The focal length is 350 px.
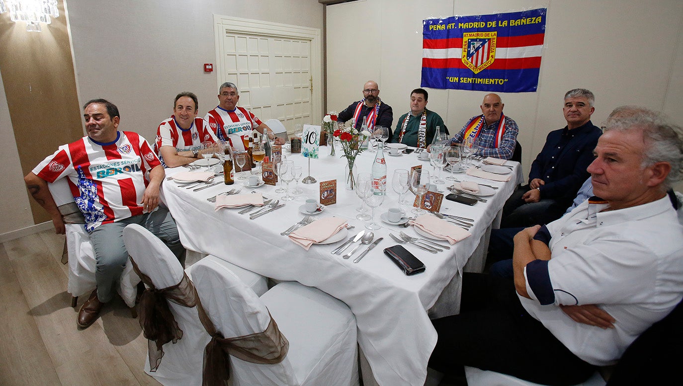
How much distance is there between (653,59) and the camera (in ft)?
11.5

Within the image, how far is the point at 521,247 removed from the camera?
1.52 m

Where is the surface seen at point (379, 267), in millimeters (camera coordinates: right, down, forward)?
(145, 286, 1363)

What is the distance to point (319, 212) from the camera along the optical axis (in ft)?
6.00

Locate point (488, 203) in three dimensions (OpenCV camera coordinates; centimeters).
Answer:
(84, 6, 202)

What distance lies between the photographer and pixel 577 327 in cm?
118

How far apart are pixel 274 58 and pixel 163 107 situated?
1938mm

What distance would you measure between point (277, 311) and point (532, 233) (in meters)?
1.20

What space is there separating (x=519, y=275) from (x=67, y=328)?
2546 millimetres

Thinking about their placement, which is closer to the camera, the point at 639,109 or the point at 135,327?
the point at 639,109

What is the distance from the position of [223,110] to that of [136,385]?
8.39 feet

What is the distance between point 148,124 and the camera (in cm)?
397

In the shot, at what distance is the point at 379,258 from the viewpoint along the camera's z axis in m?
1.42

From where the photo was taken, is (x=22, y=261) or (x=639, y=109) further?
(x=22, y=261)

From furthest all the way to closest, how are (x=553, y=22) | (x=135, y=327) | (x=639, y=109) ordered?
1. (x=553, y=22)
2. (x=135, y=327)
3. (x=639, y=109)

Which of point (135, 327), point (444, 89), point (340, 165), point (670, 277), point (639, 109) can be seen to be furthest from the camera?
point (444, 89)

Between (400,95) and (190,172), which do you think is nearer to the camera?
(190,172)

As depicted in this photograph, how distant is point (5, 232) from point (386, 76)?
15.9 ft

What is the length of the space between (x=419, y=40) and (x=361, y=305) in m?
4.53

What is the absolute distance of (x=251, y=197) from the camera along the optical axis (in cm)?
196

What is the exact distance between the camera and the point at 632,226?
42.6 inches

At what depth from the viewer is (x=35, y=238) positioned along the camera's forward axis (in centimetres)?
334

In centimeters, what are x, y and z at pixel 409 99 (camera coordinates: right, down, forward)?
(102, -140, 527)
